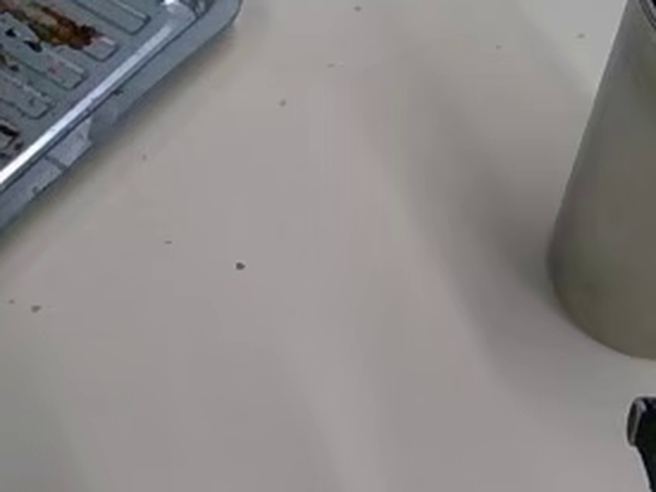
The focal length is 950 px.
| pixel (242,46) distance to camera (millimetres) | 281 |
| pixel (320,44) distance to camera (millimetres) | 283 |
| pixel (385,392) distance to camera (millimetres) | 218 |
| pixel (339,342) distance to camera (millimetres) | 225 |
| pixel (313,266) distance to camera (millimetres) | 237 |
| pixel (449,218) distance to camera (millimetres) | 249 |
